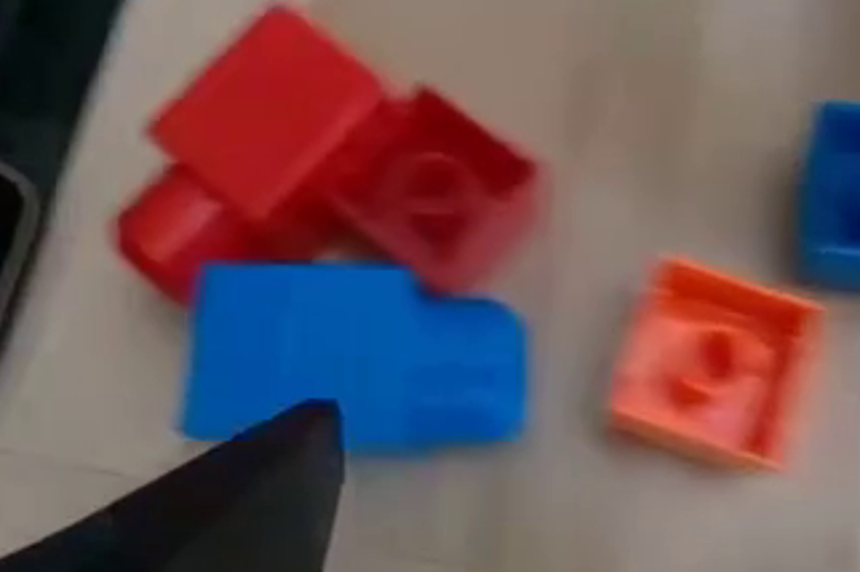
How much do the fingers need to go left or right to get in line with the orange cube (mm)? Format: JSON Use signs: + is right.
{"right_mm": 24}

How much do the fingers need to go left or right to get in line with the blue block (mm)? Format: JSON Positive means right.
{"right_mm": -41}

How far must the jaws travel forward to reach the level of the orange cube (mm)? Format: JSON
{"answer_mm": 49}

